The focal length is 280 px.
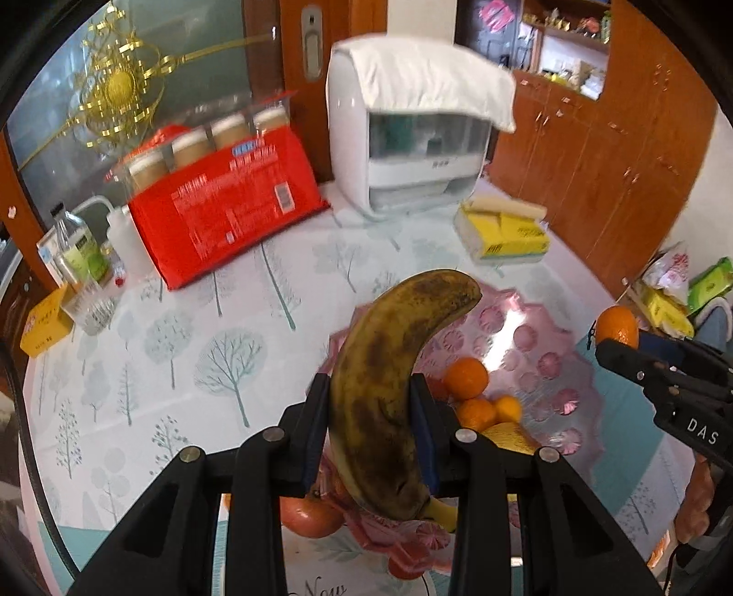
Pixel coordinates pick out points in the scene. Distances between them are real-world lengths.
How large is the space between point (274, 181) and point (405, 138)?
0.20 m

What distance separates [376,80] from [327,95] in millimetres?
153

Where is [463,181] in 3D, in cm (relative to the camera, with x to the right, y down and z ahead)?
(18.1, -23.8, 45.6)

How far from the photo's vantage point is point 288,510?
0.17 m

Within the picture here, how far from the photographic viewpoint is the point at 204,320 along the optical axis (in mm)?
330

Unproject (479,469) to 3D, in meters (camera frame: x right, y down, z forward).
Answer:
(0.030, 0.042, 0.061)

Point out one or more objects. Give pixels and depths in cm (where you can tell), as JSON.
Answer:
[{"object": "pink glass fruit plate", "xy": [550, 361]}, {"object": "red package", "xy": [219, 206], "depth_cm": 33.1}, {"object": "brown-spotted banana", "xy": [388, 390], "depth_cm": 10.1}, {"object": "yellow tissue pack", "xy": [503, 233], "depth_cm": 36.0}, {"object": "table", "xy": [182, 344], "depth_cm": 30.8}, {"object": "tomato-like red fruit", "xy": [312, 515], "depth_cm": 16.4}]

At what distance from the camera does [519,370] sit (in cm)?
26.7

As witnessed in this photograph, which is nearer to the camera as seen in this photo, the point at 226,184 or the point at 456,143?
the point at 226,184

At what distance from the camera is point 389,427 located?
0.319ft

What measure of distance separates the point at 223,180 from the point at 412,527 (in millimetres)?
439

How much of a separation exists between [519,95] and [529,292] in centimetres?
190.4

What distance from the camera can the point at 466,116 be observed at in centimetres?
35.3

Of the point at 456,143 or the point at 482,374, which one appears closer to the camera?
the point at 482,374

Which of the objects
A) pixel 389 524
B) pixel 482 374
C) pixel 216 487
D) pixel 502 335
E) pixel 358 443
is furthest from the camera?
pixel 502 335

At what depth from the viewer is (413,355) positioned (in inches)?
4.46

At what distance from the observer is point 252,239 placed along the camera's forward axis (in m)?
0.39

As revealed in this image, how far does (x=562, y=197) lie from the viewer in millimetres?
1400
